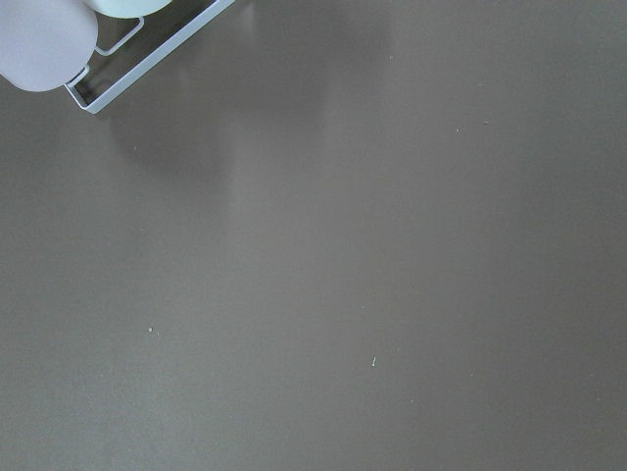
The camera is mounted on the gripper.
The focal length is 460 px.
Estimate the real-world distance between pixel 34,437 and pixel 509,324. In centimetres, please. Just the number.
41.1
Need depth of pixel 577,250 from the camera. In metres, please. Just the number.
0.349
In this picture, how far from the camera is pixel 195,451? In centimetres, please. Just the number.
37.9
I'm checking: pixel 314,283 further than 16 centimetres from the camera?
yes
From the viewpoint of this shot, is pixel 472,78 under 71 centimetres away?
yes
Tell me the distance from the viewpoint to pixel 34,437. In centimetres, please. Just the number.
39.4
